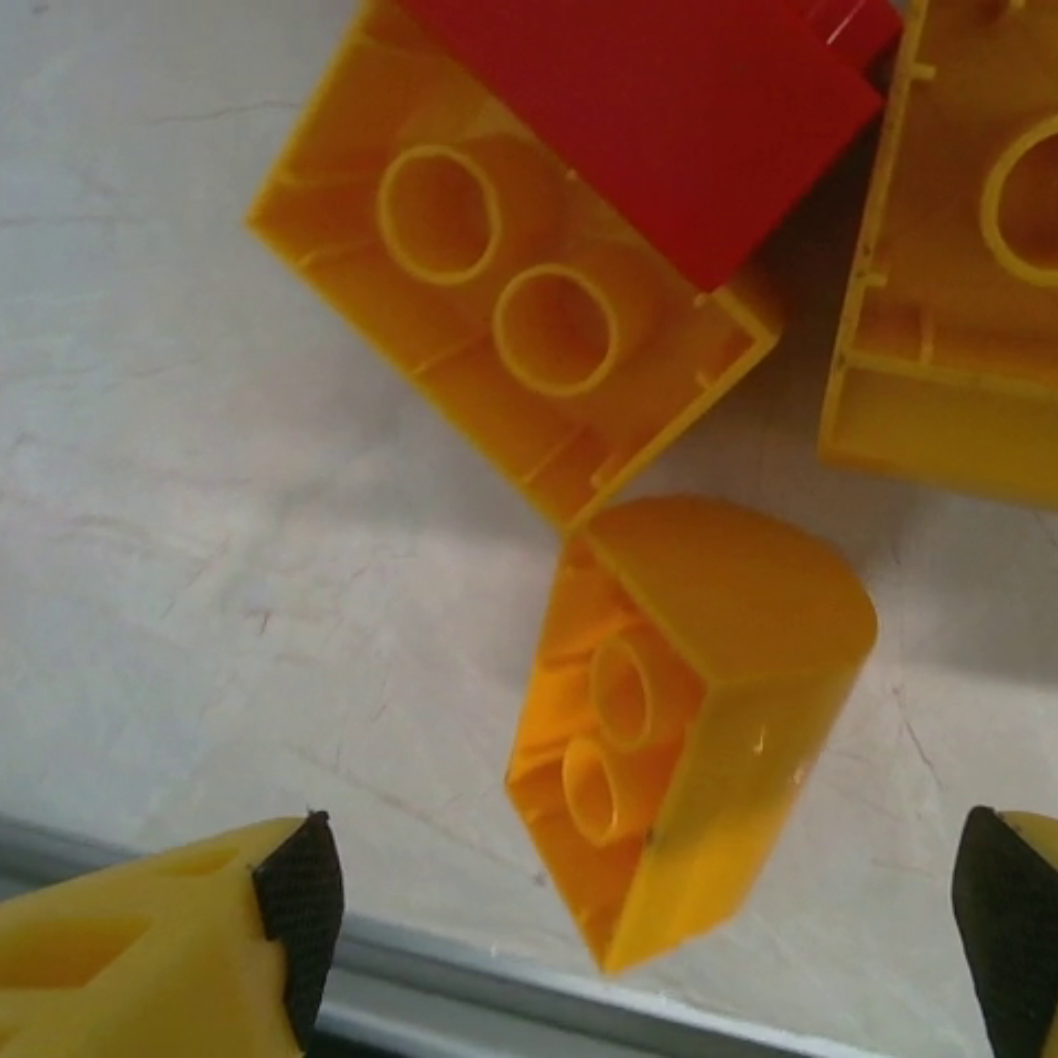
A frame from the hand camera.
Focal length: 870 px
Trimming one side off the image so that the orange-yellow lego @ <708, 633> is cut out, which side goes, the right or left?
A. right
B. left
Answer:
A
Swinging the camera to the left, is the orange-yellow lego @ <708, 633> lost from view earlier or later than the middle of the current shot?
A. later
B. earlier
Answer:
B
If someone blew on the red lego @ <702, 111> from the side facing the middle of the photo, which way would it drift in the image, right or left?
A. right
B. left
Answer:
A
